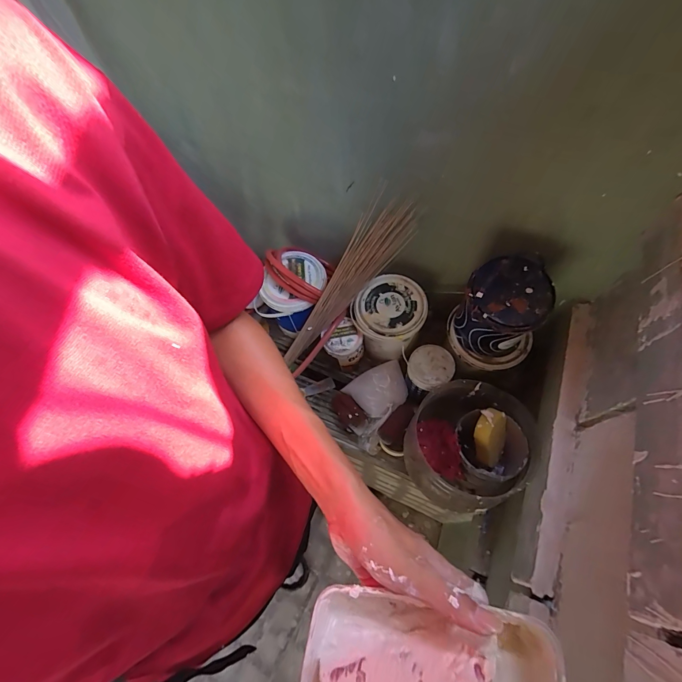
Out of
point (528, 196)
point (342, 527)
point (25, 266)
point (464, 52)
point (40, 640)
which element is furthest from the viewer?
point (528, 196)

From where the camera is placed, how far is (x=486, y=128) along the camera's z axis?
541 mm

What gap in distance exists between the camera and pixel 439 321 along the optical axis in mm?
1003

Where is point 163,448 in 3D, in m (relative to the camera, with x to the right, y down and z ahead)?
(-0.117, 0.071, 0.224)

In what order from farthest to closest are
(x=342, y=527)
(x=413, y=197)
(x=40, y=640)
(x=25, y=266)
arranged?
(x=413, y=197) → (x=342, y=527) → (x=40, y=640) → (x=25, y=266)

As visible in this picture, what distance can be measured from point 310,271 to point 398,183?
1.017ft

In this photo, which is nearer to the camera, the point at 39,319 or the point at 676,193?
the point at 39,319

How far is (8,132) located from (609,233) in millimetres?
773

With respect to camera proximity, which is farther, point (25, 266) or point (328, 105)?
point (328, 105)

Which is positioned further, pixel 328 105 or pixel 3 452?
pixel 328 105

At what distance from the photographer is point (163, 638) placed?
29.2 centimetres

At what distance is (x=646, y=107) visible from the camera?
43.3 centimetres

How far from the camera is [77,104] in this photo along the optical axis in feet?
0.53

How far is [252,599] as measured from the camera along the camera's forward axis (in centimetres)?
36.6

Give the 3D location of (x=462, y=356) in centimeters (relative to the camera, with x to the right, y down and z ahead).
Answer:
(28.2, 3.6, 78.9)

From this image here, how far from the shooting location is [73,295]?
0.16 m

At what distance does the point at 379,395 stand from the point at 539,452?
0.35 m

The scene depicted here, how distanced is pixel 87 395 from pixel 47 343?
0.03 metres

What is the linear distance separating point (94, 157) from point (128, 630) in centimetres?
32.0

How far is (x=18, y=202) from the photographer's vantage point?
14.4cm

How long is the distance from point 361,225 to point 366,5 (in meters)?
0.34

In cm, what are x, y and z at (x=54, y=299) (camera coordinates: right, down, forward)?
(-13.0, -1.9, 15.4)

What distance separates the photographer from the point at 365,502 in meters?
0.27
